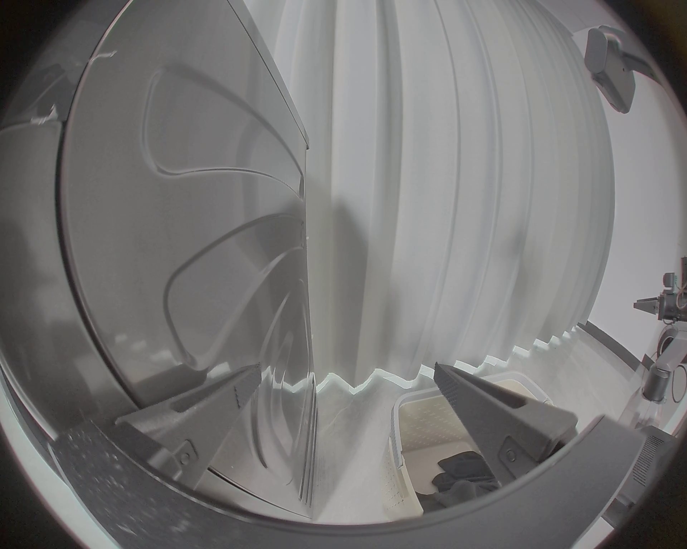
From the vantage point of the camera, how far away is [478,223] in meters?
0.524

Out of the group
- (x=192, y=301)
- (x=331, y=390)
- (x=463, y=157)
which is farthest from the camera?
(x=331, y=390)

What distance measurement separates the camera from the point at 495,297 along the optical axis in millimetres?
632

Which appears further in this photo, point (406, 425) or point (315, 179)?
point (315, 179)

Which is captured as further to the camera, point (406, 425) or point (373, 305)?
point (373, 305)

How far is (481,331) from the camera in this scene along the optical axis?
690 millimetres

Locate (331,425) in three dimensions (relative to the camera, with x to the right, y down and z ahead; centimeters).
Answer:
(-3.9, 53.2, 54.2)

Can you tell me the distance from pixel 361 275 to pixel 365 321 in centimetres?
15.9

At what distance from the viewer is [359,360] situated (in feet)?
2.109

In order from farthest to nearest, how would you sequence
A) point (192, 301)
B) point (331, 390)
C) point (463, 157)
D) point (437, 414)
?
point (331, 390), point (463, 157), point (437, 414), point (192, 301)

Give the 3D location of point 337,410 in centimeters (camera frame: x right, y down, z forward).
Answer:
(-2.0, 51.1, 60.4)

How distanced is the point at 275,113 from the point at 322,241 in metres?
0.407

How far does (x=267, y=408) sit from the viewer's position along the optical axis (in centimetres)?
13.5

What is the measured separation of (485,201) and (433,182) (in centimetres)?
19.7

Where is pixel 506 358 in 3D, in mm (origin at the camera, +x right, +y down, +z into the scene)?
(859, 441, 724)

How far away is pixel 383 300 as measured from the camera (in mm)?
612

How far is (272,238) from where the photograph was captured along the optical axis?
16.3 centimetres

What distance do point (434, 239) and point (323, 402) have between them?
2.327 ft

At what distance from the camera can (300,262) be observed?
0.924 feet

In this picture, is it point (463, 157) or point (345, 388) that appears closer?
point (463, 157)

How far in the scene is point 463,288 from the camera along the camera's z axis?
1.981 ft

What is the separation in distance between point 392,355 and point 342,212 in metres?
0.589

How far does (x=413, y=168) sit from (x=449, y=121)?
0.183m
